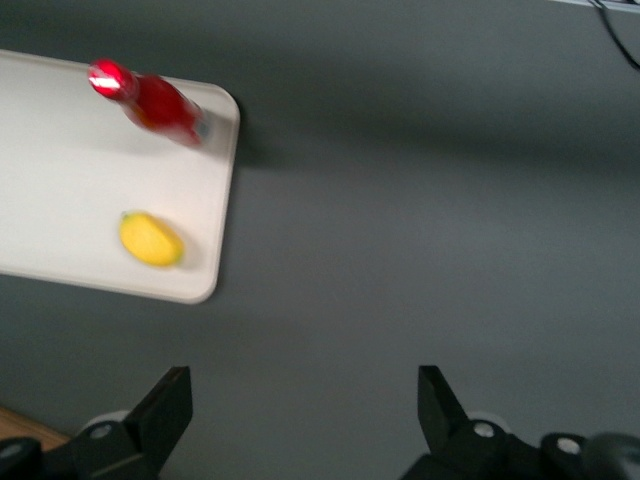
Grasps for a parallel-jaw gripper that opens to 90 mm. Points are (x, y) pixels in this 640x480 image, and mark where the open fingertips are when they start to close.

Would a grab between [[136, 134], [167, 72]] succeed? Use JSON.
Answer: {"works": false, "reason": "slips"}

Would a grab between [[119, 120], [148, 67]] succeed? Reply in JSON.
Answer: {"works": true}

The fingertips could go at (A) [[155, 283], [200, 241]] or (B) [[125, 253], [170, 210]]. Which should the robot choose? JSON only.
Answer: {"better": "B", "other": "slips"}

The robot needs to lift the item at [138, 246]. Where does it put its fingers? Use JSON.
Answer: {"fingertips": [[136, 266], [176, 211]]}

